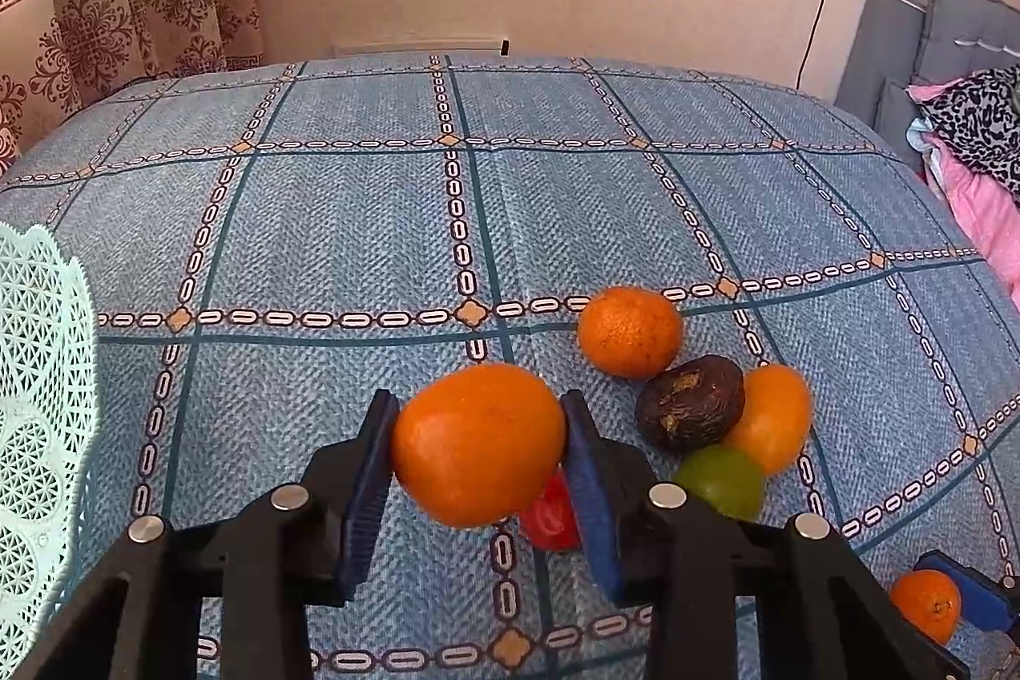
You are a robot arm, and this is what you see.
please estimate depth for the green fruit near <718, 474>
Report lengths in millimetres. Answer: 131 mm
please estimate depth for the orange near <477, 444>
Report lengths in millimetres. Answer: 99 mm
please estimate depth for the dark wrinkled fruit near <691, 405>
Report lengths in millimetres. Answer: 150 mm
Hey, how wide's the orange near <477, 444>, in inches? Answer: 1.5 in
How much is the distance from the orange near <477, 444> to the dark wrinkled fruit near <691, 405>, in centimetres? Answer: 8.8 cm
